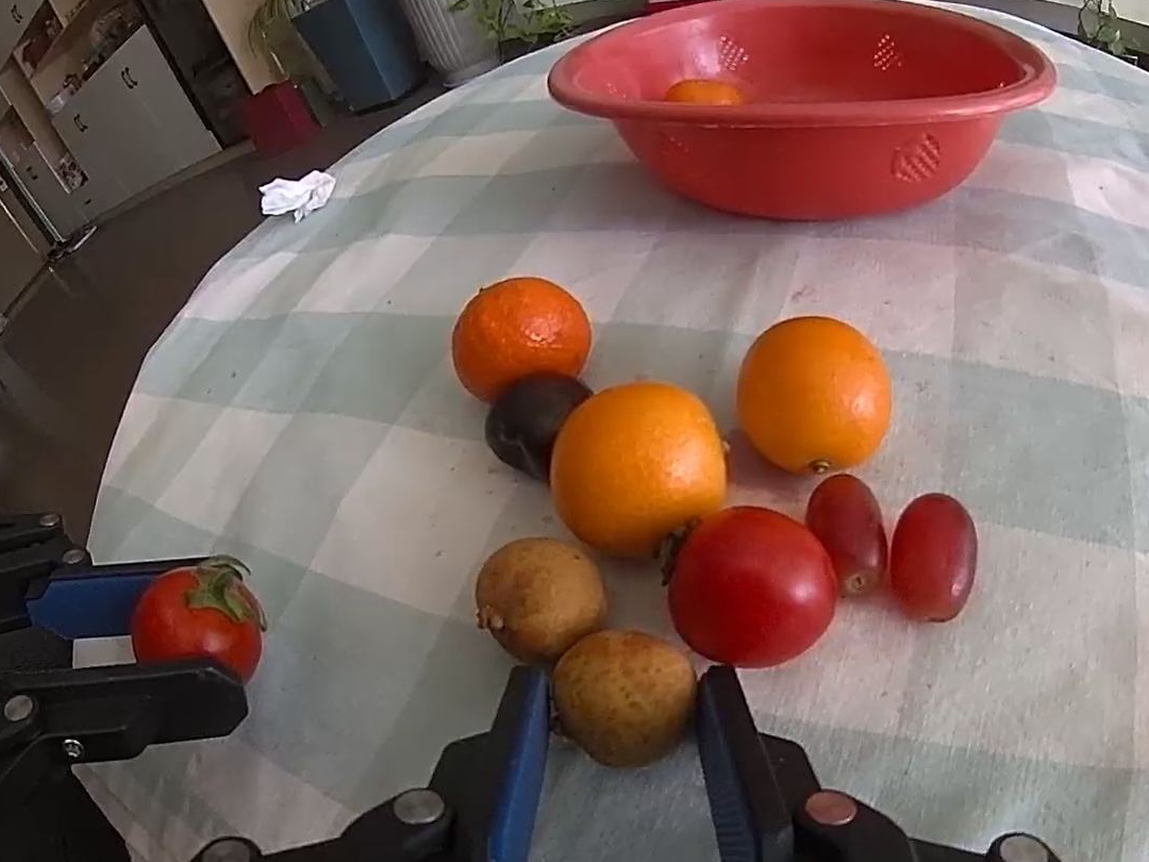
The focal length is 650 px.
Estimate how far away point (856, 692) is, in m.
0.123
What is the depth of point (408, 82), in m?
2.026
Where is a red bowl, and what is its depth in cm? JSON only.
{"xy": [830, 176], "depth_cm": 17.2}
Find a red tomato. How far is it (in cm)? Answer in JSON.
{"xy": [751, 587], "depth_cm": 11.5}
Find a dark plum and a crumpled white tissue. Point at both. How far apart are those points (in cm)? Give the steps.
Dark plum: at (532, 419), depth ≈ 16.0 cm
Crumpled white tissue: at (296, 191), depth ≈ 32.3 cm
Offset in the image plane ≈ 24.6 cm
Depth offset = 32.3 − 16.0 = 16.3 cm
Distance = √(offset in the image plane² + depth offset²) = √(24.6² + 16.3²) = 29.5 cm
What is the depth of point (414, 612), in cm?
16.0
